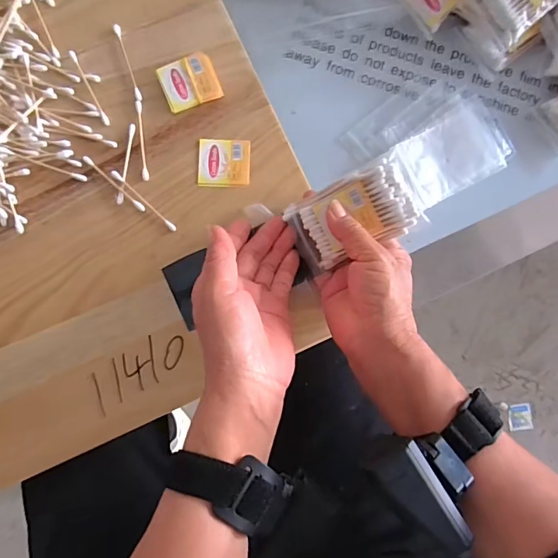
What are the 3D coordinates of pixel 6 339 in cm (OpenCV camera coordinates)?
(-22.6, 5.0, 37.5)

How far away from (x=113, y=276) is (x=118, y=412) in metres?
0.114

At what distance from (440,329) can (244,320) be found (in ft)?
2.269

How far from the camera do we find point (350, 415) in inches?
15.03

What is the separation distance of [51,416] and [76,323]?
3.06 inches

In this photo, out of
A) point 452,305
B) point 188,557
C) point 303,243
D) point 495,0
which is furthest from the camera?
point 452,305

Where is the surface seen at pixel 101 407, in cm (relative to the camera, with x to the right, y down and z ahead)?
(-14.6, 10.6, 37.0)

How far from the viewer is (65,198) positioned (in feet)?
1.273

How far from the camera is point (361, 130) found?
441 mm

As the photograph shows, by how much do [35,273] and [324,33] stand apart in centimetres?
35.8

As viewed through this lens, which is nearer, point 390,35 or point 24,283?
point 24,283

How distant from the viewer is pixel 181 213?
0.383 m

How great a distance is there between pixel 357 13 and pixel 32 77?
309 mm

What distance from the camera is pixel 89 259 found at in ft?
1.255

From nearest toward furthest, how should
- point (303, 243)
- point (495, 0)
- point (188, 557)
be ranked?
1. point (188, 557)
2. point (303, 243)
3. point (495, 0)

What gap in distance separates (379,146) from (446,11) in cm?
13.7

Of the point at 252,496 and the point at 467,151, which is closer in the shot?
the point at 252,496

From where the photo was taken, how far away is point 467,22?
0.432 meters

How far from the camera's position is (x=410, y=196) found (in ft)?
1.050

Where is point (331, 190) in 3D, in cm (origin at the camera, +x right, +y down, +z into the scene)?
(4.1, -6.9, 34.0)

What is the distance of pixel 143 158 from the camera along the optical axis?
38.8 cm

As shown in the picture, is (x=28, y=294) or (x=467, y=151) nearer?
(x=28, y=294)

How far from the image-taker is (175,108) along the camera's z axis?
0.388 m
